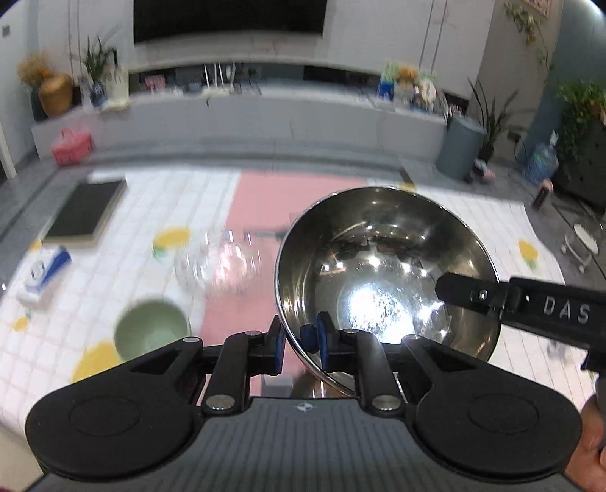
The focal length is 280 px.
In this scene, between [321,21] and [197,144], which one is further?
[197,144]

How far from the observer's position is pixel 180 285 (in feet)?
1.171

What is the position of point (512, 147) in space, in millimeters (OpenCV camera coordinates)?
(1737, -883, 1770)

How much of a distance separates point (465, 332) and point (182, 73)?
1.887 metres

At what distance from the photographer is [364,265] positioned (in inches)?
7.24

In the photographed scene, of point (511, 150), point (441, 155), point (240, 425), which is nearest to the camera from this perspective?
point (240, 425)

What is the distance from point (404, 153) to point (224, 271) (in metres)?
1.579

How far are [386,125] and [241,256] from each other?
4.719 feet

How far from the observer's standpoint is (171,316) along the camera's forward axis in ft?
0.936

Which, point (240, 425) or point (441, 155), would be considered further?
point (441, 155)

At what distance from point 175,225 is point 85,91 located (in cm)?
179.4

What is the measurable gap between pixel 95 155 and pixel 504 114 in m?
2.718

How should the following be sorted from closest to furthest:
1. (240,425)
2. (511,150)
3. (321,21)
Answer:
(240,425) → (321,21) → (511,150)

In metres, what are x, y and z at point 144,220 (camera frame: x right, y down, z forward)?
(-0.283, -0.058, 0.449)

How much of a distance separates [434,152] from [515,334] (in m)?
1.557

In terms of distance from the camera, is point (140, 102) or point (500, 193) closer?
point (140, 102)

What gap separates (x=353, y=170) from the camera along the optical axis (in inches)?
55.63

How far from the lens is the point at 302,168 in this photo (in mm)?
1376

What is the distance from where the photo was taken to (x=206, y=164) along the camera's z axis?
132.5 centimetres

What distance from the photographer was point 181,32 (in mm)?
1121

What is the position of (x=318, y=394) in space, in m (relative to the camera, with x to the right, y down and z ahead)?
(0.016, 0.153, 0.283)

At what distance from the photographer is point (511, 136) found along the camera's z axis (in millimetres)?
1704

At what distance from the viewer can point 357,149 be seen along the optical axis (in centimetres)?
160.5
